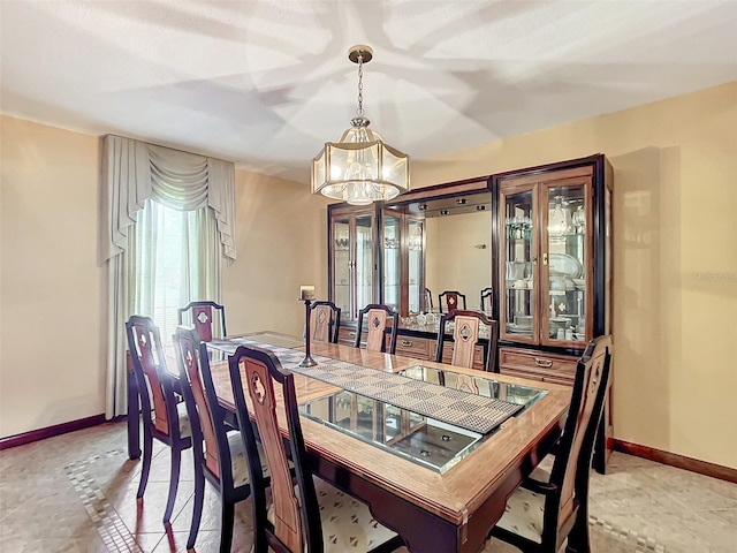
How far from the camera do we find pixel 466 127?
3139mm

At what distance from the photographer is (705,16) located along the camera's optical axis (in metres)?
1.79

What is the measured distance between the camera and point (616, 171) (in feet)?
9.41

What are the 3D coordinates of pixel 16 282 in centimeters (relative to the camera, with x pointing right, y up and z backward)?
(-274, -5, -296)

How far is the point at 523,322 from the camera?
302cm

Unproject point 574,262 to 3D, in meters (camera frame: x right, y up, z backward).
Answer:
(1.53, 0.11, -2.82)

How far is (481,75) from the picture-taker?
2322 millimetres

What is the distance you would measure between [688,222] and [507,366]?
1.58m

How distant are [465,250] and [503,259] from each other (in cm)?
56

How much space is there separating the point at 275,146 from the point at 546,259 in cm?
261

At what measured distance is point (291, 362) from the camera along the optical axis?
7.93 ft

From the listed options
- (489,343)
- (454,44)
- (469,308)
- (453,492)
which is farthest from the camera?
(469,308)

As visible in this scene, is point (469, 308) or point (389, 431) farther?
point (469, 308)

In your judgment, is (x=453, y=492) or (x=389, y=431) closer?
(x=453, y=492)

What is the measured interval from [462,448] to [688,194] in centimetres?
256

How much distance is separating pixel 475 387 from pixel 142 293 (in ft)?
10.4

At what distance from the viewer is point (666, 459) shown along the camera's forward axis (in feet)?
8.74

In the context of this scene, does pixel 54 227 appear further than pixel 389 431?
Yes

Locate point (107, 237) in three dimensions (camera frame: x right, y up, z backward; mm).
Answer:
(-2278, 337, -3316)

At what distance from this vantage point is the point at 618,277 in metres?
2.86

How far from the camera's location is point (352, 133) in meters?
2.15

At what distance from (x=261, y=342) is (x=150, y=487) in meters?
1.17

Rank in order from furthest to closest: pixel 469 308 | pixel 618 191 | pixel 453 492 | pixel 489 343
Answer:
pixel 469 308
pixel 618 191
pixel 489 343
pixel 453 492
